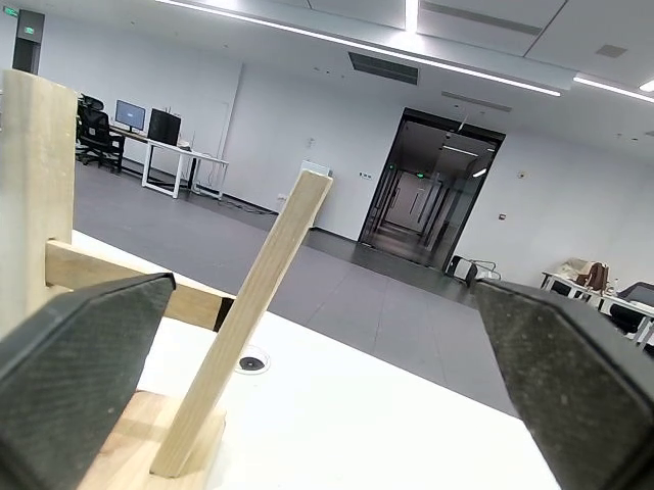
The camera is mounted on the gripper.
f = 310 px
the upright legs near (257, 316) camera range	7.5 in
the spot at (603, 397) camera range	2.0 in
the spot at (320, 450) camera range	11.0 in
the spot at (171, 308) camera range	7.7 in
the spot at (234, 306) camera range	7.4 in
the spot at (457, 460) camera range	12.7 in
